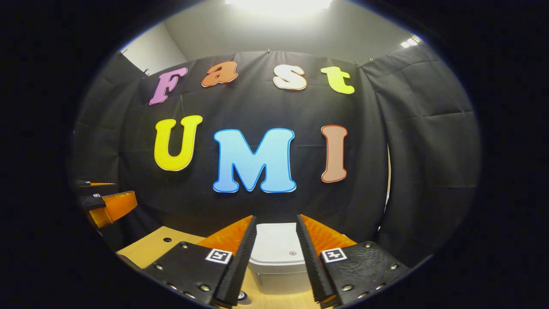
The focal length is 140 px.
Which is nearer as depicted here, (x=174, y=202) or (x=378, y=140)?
(x=174, y=202)

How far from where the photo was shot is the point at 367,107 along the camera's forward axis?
0.61 metres

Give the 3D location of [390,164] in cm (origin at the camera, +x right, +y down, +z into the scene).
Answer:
(61.8, 3.5, 53.9)

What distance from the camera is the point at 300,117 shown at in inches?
23.06

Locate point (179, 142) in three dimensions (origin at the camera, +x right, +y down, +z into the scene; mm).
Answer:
(-446, -83, 518)

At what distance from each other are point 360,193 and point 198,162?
811mm

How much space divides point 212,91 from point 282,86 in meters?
0.35

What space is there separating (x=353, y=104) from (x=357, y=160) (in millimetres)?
361

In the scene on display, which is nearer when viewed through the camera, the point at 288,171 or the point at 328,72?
the point at 288,171

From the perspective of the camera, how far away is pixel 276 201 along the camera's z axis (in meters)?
0.55

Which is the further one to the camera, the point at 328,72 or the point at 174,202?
the point at 328,72

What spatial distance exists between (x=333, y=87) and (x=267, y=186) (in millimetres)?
686

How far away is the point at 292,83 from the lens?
605 millimetres

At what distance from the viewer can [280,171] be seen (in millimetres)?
542

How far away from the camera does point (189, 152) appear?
0.52 metres

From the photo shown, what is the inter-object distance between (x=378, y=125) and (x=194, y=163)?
3.157 feet

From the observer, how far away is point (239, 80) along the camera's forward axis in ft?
1.91

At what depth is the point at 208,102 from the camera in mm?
554

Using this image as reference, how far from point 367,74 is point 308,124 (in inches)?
28.57

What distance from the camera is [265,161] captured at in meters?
0.54

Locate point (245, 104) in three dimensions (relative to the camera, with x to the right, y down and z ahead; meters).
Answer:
(-0.139, -0.284, 0.573)
